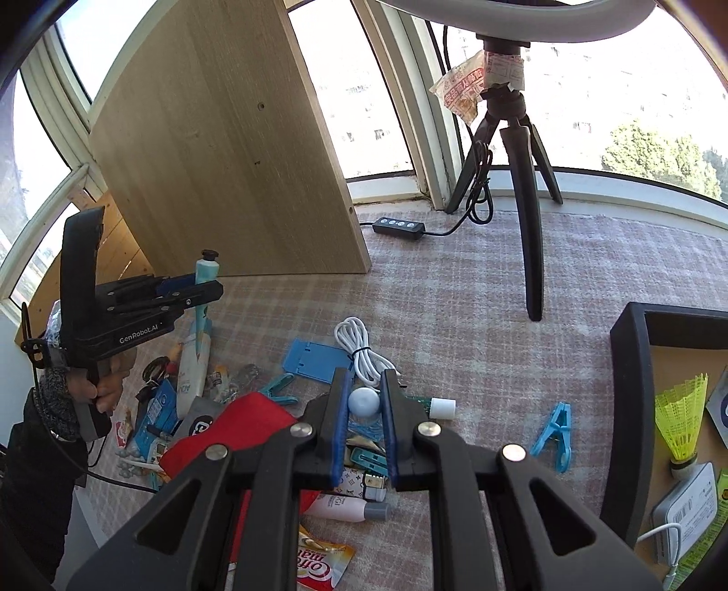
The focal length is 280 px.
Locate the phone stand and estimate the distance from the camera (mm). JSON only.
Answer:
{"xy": [314, 358], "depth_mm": 264}

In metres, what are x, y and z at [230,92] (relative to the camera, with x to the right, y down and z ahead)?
(-0.134, -0.210, 0.196)

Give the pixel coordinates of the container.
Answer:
(629, 409)

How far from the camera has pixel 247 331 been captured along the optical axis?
327mm

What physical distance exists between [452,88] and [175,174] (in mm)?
359

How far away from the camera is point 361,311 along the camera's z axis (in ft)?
0.93

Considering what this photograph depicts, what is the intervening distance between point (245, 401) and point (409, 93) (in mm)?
322

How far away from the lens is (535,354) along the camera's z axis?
19.6 cm

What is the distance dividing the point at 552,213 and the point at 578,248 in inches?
2.41

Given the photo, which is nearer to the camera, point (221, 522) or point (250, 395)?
point (221, 522)

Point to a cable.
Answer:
(359, 348)

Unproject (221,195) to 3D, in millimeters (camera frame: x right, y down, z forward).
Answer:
(-178, -134, 298)

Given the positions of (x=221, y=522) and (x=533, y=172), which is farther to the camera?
(x=533, y=172)

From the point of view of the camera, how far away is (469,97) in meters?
0.15

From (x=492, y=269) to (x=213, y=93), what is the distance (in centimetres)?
34.7

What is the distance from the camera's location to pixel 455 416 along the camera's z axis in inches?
7.57

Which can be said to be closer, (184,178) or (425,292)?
(425,292)

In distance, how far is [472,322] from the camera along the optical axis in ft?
0.77

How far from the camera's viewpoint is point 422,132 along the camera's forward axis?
25.7 centimetres

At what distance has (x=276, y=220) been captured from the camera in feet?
0.98
